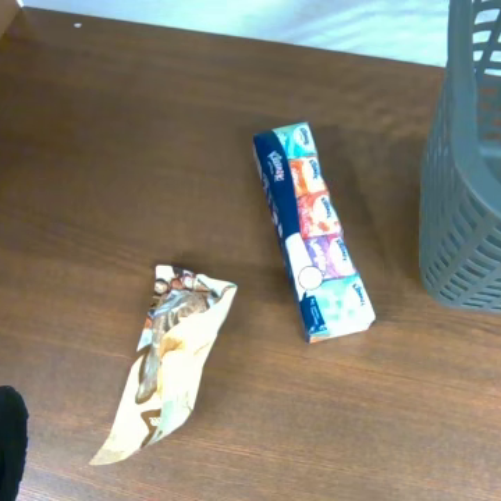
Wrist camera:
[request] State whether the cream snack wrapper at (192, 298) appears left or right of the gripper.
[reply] Left
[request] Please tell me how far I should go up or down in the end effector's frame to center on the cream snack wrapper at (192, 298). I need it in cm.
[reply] Down: 18.3cm
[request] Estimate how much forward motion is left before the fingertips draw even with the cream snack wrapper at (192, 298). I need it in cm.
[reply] 33.7cm
